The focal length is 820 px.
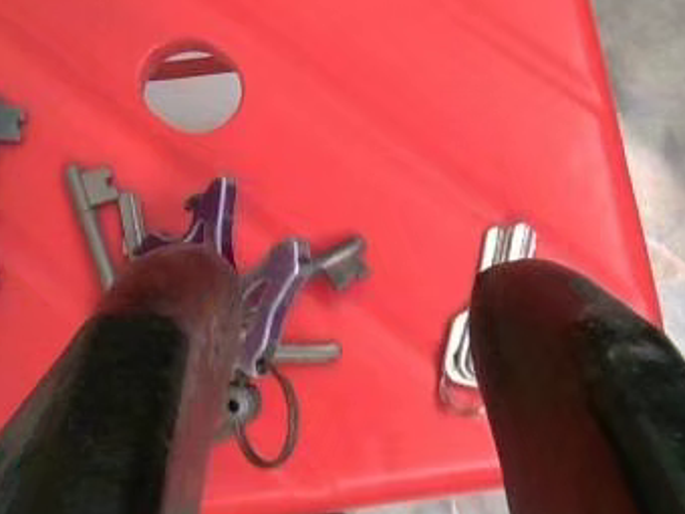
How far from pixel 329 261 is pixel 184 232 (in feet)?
0.14

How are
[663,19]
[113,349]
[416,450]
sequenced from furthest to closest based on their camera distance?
[663,19] > [416,450] > [113,349]

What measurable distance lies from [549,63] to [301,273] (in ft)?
0.35

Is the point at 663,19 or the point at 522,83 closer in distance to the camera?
the point at 522,83

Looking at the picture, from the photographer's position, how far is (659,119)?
721mm

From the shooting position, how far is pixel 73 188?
0.24 meters

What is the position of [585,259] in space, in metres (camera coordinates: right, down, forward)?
(0.073, 0.000, 0.251)

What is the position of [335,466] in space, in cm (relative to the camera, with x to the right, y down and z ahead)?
(-0.2, 5.8, 23.1)

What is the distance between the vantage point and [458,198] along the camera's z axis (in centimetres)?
25.1

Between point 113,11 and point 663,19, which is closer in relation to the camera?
point 113,11

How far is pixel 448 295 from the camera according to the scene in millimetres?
245

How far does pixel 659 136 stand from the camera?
71.8 cm

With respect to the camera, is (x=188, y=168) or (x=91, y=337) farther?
(x=188, y=168)

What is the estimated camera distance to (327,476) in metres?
0.23

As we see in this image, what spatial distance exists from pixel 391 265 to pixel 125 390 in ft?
0.60

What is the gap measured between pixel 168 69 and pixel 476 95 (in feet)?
0.32

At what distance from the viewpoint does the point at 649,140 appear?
717 millimetres

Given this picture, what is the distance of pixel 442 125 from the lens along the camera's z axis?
0.840ft

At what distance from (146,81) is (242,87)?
1.22 inches

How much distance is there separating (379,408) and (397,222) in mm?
55

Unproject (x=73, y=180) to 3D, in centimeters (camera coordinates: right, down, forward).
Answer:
(-8.1, -2.3, 24.2)

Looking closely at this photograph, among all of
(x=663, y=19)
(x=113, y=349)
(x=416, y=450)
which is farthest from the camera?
(x=663, y=19)

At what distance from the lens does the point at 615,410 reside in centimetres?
6.7
